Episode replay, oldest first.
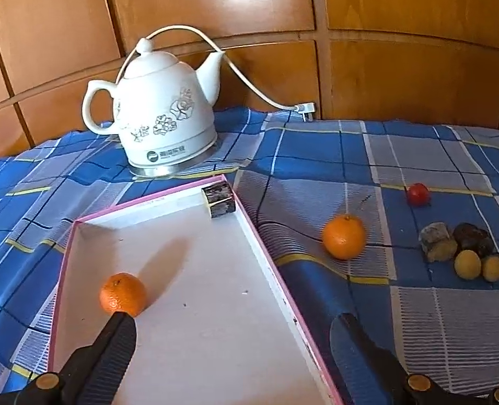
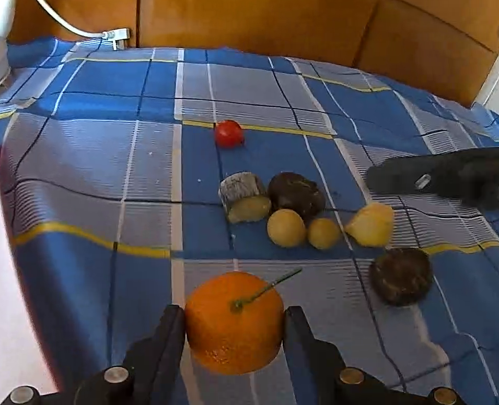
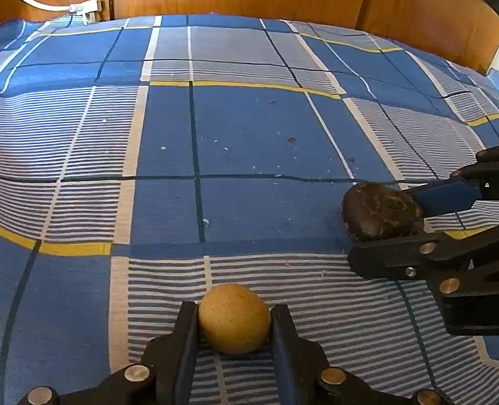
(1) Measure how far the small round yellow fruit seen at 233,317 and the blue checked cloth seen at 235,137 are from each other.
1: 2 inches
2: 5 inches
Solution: 2
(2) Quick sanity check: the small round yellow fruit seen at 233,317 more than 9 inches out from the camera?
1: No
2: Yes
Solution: 1
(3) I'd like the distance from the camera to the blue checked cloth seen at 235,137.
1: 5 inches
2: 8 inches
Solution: 2
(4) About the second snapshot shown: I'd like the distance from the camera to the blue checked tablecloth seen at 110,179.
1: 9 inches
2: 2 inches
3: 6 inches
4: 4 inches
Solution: 1
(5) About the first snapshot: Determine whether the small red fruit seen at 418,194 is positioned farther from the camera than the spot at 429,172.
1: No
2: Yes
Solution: 1
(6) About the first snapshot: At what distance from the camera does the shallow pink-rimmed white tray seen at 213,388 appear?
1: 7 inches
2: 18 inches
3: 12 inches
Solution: 1
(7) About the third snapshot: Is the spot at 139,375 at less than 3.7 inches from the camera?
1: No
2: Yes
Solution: 2
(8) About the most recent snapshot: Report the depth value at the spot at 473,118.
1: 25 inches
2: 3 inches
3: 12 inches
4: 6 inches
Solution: 3
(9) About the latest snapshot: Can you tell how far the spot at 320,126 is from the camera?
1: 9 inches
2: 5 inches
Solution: 1
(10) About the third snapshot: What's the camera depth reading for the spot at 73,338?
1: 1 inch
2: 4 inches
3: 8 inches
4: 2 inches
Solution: 2
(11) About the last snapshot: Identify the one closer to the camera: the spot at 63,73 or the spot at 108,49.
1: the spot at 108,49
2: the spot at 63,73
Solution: 2
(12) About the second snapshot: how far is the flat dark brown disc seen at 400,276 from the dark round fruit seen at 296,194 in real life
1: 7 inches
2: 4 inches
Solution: 2
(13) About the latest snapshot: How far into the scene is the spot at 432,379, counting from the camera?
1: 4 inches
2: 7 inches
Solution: 1
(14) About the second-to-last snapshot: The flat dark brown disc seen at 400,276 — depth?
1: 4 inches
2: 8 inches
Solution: 2
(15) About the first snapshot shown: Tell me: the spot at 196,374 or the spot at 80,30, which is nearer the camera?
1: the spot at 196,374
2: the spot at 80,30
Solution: 1
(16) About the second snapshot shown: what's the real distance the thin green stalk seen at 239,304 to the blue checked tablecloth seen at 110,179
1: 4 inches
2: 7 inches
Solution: 2
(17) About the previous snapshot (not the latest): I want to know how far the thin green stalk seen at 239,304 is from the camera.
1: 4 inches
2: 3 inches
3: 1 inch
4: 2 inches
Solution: 1
